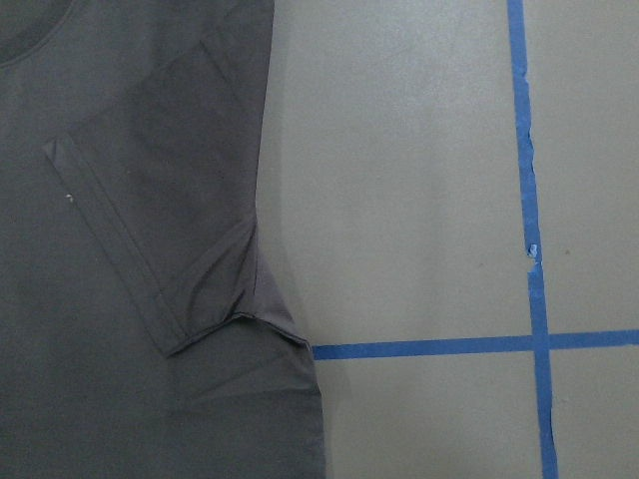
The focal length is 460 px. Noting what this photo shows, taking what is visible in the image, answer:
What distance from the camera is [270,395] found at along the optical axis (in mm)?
312

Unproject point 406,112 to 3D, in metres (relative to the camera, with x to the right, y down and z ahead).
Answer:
(0.059, -0.086, 0.315)

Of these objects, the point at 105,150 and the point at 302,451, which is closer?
the point at 302,451

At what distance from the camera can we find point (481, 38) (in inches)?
12.32

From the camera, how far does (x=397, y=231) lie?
1.025 feet

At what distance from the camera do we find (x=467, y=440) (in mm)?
301

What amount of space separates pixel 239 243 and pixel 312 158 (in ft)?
0.255

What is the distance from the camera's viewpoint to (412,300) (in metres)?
0.309

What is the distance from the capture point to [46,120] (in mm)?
335

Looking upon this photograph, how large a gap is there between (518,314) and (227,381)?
19.9cm

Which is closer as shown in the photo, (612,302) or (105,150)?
(612,302)

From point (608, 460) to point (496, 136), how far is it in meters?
0.221

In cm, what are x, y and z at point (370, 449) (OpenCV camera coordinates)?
(3.3, 14.1, 30.7)

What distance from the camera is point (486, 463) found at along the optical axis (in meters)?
0.300

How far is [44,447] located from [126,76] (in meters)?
0.270

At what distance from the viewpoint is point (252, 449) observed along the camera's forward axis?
31.2cm

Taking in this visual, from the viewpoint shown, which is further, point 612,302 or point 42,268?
point 42,268

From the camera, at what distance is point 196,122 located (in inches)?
12.86

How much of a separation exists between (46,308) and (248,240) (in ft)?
0.500

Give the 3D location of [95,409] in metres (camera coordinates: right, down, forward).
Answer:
(-0.157, 0.120, 0.321)

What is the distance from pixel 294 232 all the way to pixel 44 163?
18.9 cm
